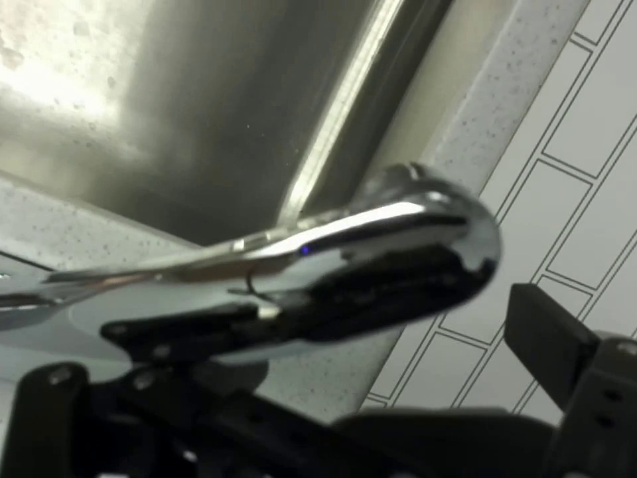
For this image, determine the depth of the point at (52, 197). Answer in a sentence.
Looking through the camera, the point at (52, 197) is about 214 millimetres away.
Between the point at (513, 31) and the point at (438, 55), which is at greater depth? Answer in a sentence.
Of the point at (513, 31) and the point at (438, 55), the camera is farther from the point at (438, 55).
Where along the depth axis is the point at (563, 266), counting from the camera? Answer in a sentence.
The camera sees the point at (563, 266) at a depth of 263 millimetres.
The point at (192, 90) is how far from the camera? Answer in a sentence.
The distance between the lens and the point at (192, 90) is 348 millimetres.
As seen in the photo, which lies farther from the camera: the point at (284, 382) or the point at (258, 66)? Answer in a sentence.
Looking at the point at (284, 382) and the point at (258, 66), the one further back is the point at (258, 66).
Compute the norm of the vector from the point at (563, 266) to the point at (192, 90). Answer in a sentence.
The 3D distance between the point at (563, 266) and the point at (192, 90) comes to 264 millimetres.
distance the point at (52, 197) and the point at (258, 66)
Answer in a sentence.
The segment joining the point at (52, 197) and the point at (258, 66) has a length of 189 millimetres.
